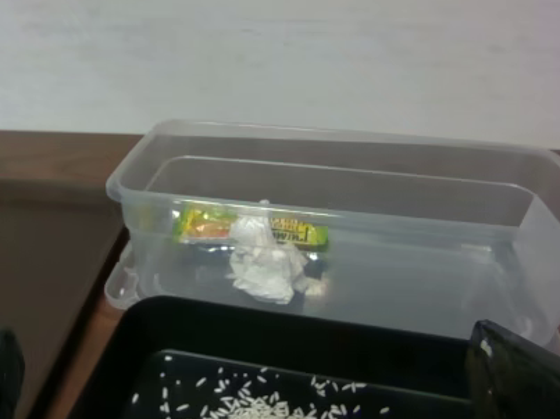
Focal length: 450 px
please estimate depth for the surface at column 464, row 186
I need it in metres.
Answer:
Approx. 0.383 metres.
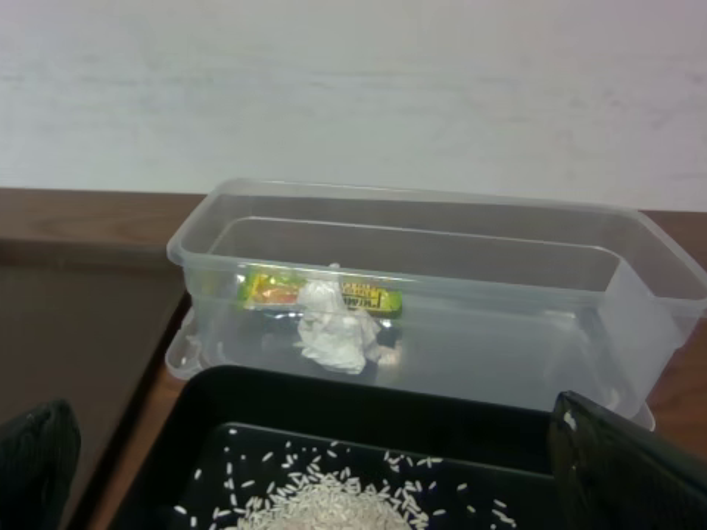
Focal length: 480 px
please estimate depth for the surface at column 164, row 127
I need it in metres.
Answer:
Approx. 0.552 metres.
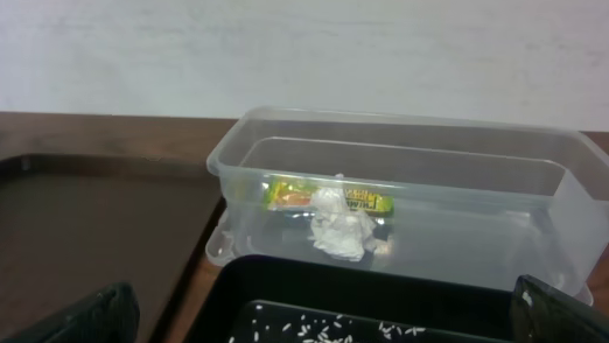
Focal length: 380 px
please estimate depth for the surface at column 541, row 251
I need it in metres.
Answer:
Approx. 0.336 metres.
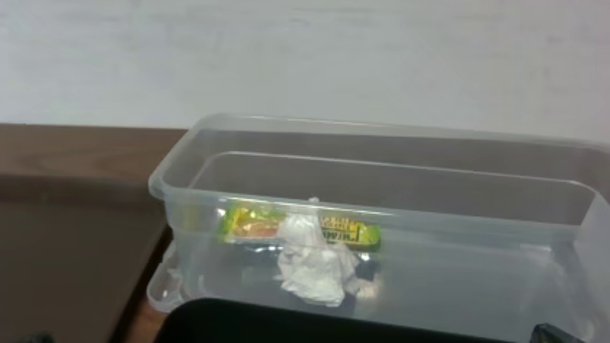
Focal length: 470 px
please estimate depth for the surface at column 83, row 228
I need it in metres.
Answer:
Approx. 0.406 metres.
